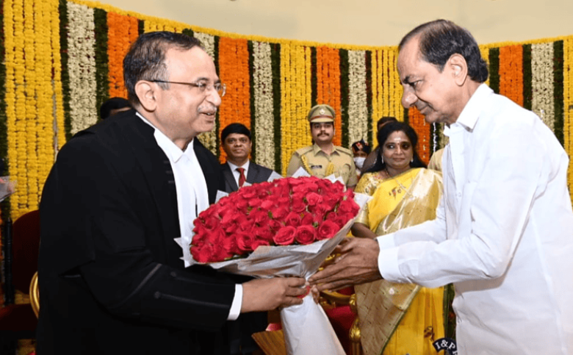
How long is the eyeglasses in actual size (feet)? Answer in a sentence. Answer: It measures roughly 0.6 feet.
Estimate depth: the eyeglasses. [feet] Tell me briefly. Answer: 4.5 feet from the camera.
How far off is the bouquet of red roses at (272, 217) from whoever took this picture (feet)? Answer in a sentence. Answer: The depth is 4.1 feet.
